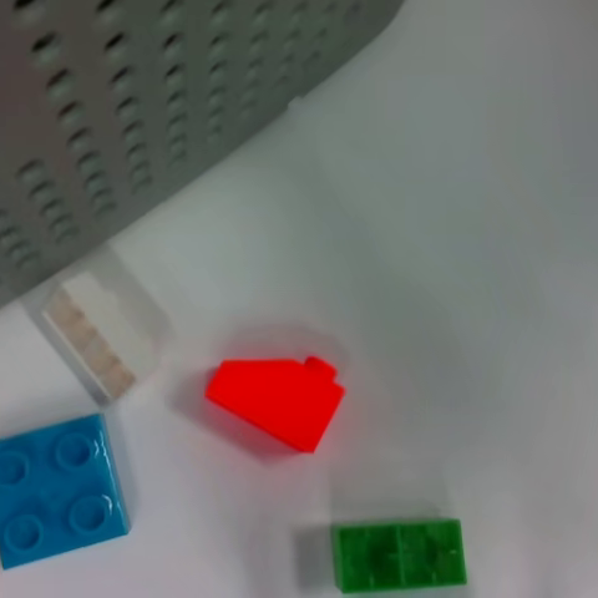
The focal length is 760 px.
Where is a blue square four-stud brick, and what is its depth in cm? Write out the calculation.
Position in the image: (52, 492)
Edge pixels: (35, 430), (67, 550)
Size in pixels = √((67 − 35)² + (550 − 430)²) = 124 px
Physical size ≈ 3.0 cm
Depth = focal length × physical size / size in pixels = 760 × 3.0 / 124 = 18.4 cm
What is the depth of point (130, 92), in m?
0.128
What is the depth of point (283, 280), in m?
0.209
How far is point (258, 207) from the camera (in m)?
0.212
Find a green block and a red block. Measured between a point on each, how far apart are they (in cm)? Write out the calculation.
Green block: at (408, 555), depth ≈ 19.0 cm
Red block: at (288, 398), depth ≈ 19.0 cm
Gap across the image ≈ 4.9 cm
Depth gap = 19.0 − 19.0 = 0.0 cm
Straight-line distance = √(gap across the image² + depth gap²) = √(4.9² + 0.0²) = 4.9 cm
